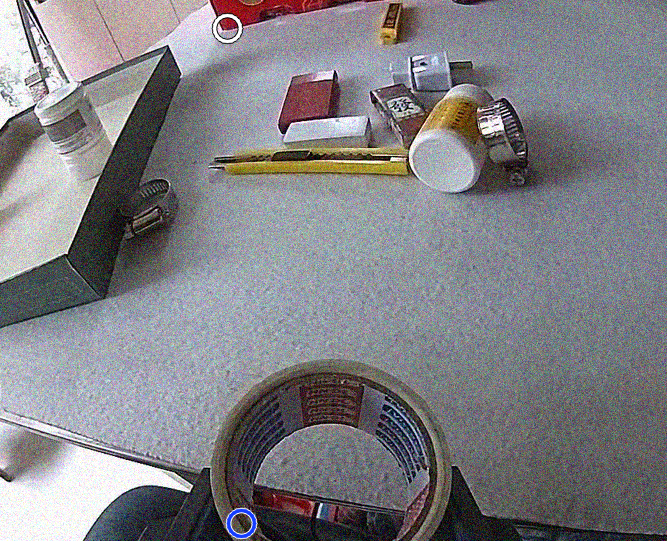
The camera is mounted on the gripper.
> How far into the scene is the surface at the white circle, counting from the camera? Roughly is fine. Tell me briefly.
Estimated at 20 inches.
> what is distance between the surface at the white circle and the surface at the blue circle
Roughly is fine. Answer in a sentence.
That's roughly 21 inches.
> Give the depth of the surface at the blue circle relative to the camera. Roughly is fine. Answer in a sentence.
The camera is 3 inches from the surface at the blue circle.
